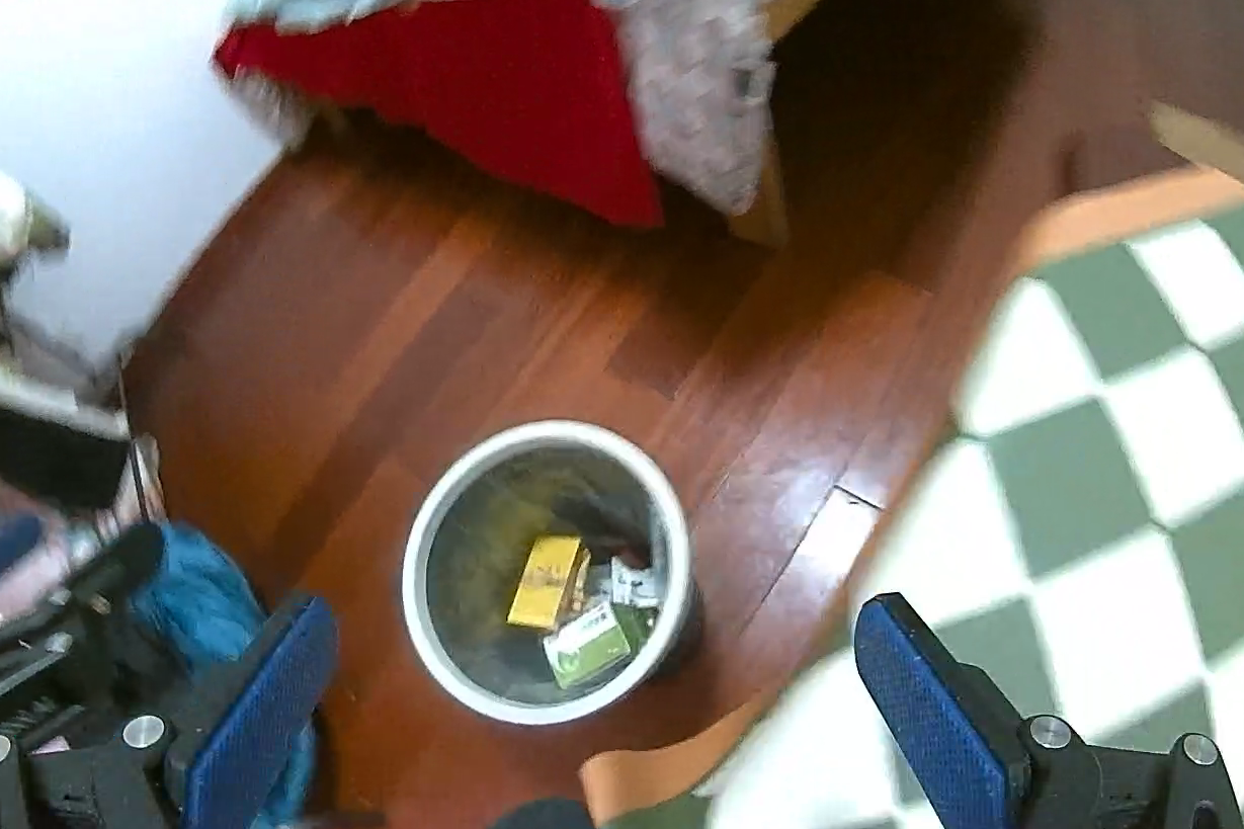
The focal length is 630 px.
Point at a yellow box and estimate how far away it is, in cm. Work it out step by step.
Pixel: (557, 569)
Edges: (536, 626), (569, 536)
Apparent span = √((569 − 536)² + (626 − 536)²) = 96 px
Actual span ≈ 10.0 cm
Depth = focal length × actual span / apparent span = 630 × 10.0 / 96 = 65.6 cm
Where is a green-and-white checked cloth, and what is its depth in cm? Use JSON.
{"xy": [1074, 514], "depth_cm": 22.1}
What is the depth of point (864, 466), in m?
0.697
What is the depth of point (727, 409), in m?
0.799
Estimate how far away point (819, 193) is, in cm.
89.7
